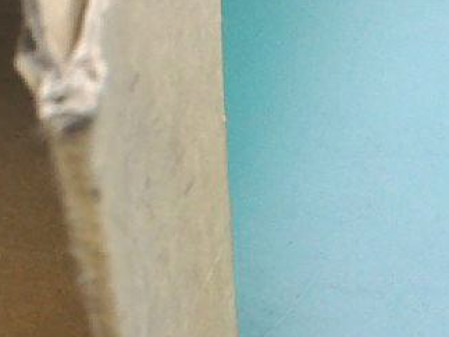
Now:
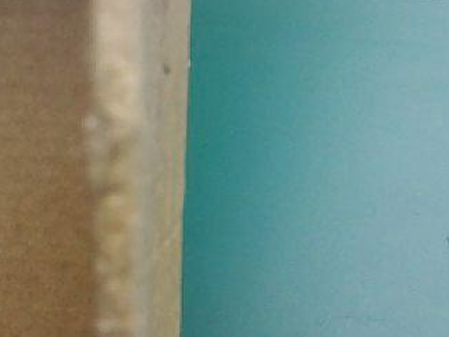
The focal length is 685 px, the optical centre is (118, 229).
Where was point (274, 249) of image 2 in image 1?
[239, 192]
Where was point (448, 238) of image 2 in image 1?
out of view
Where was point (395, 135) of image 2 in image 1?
[405, 47]
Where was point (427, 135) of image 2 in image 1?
[447, 47]
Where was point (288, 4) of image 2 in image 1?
out of view
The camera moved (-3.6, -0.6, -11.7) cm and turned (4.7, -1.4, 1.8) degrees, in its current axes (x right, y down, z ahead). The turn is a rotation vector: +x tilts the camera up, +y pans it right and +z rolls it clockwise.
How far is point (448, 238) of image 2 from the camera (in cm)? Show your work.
In image 1: out of view, so can't triangulate
Depth by eye ~ 45.9 cm
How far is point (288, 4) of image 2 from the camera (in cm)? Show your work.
In image 1: out of view, so can't triangulate
Depth by eye ~ 59.3 cm
